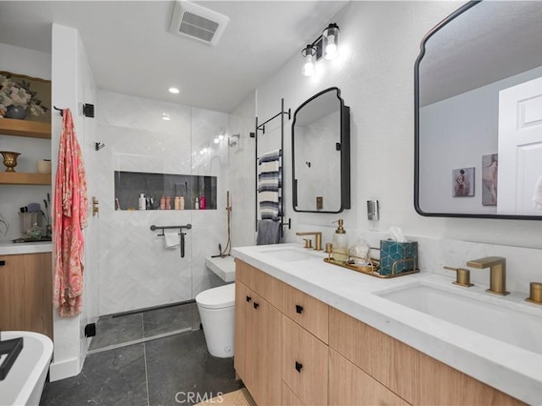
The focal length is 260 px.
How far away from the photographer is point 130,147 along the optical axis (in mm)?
2910

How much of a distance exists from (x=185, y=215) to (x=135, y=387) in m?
1.83

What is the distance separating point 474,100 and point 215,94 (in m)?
2.51

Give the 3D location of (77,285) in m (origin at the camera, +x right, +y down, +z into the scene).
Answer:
(-1.34, 0.57, 1.77)

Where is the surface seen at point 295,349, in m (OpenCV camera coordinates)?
(0.11, 0.65, 1.13)

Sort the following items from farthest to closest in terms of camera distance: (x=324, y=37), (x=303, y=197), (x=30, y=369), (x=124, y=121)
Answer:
(x=124, y=121)
(x=303, y=197)
(x=324, y=37)
(x=30, y=369)

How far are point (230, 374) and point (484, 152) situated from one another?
202cm

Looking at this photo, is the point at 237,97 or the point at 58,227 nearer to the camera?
the point at 58,227

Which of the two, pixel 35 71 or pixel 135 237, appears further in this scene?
pixel 135 237

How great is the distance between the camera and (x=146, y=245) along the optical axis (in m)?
2.98

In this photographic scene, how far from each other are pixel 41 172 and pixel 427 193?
8.87 ft

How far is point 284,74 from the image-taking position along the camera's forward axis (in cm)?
224

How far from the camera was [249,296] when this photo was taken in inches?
61.9

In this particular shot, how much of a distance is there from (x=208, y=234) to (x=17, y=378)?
7.20ft

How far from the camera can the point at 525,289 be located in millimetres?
849

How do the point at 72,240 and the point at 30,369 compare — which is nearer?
the point at 30,369

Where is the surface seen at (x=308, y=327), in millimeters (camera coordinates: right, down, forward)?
(154, 509, 1049)

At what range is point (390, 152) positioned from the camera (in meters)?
1.32

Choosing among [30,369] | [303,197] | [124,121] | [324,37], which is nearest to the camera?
[30,369]

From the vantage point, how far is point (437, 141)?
1.10 meters

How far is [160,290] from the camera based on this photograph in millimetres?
3037

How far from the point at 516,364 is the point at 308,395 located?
79 cm

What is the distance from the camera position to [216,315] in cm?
190
